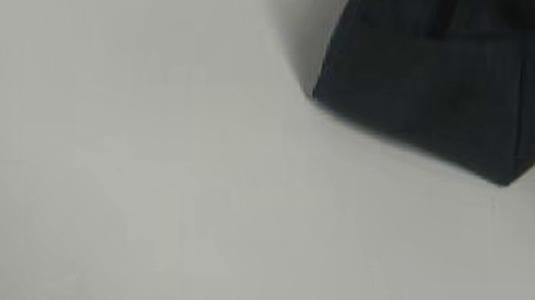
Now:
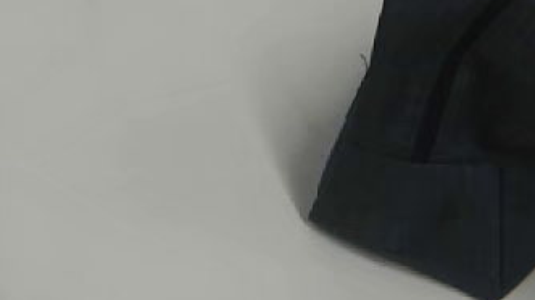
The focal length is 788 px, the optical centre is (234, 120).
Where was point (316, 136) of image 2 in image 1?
[322, 1]
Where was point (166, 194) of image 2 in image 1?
[159, 69]
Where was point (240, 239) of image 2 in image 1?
[239, 117]
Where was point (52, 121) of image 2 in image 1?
out of view
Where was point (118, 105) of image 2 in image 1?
out of view
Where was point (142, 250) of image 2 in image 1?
[134, 131]
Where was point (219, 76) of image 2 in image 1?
out of view
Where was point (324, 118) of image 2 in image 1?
out of view
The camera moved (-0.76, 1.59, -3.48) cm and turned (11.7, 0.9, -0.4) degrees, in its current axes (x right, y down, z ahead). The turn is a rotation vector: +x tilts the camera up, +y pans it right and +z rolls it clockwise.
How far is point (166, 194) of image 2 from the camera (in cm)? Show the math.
In image 1: (159, 69)
Lens distortion: small
Without the rotation = (159, 69) rotated by (-11.7, -0.9, 0.4) degrees = (146, 230)
Disparity in y = 230 - 194 = 36 px
Pixels from centre = 230 - 120 = 110 px
Depth = (focal length · move down - pixels from centre · move ahead) / disparity = (788 · 1.59 - 110 · (-3.48)) / 36 = (1252.92 - (-382.8)) / 36 = 1635.72 / 36 = 45.4 cm
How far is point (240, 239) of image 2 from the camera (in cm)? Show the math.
In image 1: (239, 117)
Lens distortion: small
Without the rotation = (239, 117) rotated by (-11.7, -0.9, 0.4) degrees = (226, 280)
Disparity in y = 280 - 239 = 41 px
Pixels from centre = 280 - 120 = 160 px
Depth = (focal length · move down - pixels from centre · move ahead) / disparity = (788 · 1.59 - 160 · (-3.48)) / 41 = (1252.92 - (-556.8)) / 41 = 1809.72 / 41 = 44.1 cm
